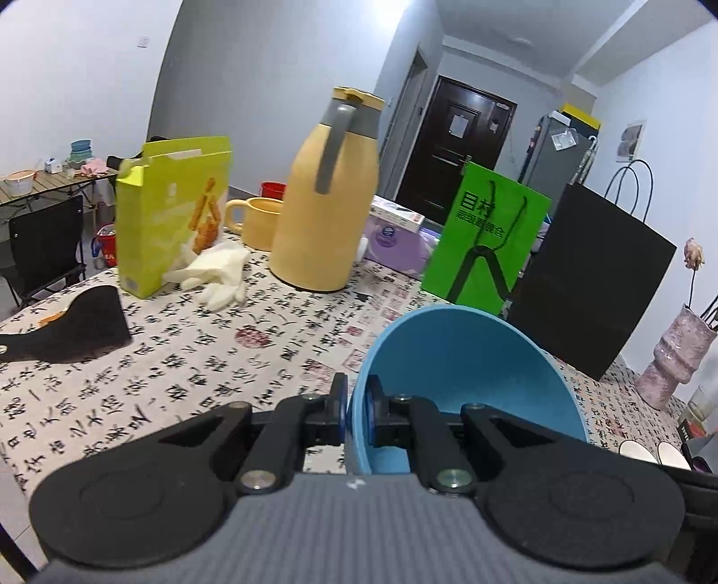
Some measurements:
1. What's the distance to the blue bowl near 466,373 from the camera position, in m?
Somewhere near 0.20 meters.
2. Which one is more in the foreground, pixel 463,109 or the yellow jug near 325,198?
The yellow jug near 325,198, it seems.
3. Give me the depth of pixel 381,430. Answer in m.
It's roughly 0.10 meters from the lens.
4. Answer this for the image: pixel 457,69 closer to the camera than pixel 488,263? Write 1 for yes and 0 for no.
0
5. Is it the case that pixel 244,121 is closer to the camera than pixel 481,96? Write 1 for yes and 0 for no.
1
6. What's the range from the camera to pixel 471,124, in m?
Depth: 4.31 meters.
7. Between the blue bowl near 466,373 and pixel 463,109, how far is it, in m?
Around 5.20 meters, point to point.
